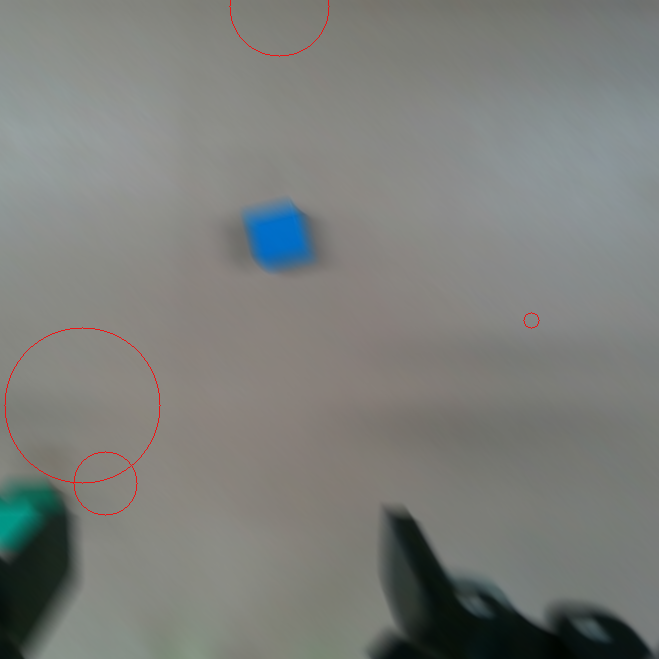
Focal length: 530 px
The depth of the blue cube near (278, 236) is 51 cm.
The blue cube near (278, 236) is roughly 5 cm across.
